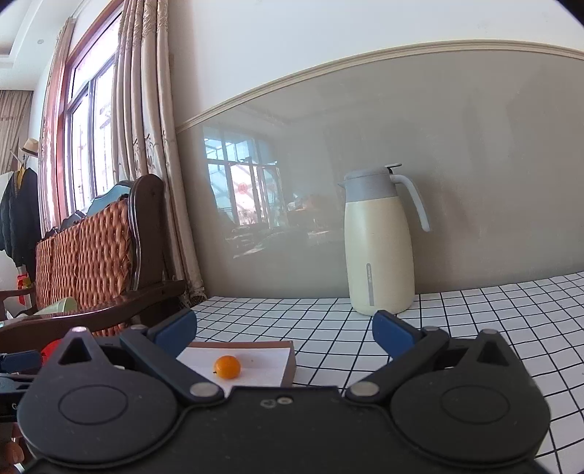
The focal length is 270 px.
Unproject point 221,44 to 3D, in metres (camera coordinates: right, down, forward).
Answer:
(-0.211, -0.665, 0.694)

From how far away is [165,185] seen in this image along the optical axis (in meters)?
0.778

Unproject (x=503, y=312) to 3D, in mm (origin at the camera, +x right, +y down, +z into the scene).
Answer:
(374, 112, 349)

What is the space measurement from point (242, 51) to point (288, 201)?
50.3 cm

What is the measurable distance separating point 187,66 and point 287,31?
15.55 inches

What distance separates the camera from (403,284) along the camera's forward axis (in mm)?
463

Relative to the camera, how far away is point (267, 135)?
66.3 centimetres

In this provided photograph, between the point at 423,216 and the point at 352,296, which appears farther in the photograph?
the point at 352,296

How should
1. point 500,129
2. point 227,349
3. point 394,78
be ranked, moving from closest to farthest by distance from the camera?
point 227,349
point 500,129
point 394,78

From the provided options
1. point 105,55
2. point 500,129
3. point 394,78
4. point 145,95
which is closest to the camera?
point 500,129

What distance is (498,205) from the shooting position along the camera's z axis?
45.0 cm

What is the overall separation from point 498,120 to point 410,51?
25.5cm

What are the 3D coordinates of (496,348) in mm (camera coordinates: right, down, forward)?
(70, 34, 66)

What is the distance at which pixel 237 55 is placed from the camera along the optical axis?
26.58 inches

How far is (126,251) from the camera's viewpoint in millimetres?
690

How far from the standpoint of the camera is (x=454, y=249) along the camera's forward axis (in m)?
0.511

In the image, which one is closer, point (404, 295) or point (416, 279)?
point (404, 295)

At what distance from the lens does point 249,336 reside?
49.1 cm

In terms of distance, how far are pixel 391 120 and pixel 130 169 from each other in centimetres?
82.3

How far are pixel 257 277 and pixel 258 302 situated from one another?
0.276 ft

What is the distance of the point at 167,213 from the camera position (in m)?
0.783

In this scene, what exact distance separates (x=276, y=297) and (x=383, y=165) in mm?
432

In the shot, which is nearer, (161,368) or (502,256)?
(161,368)
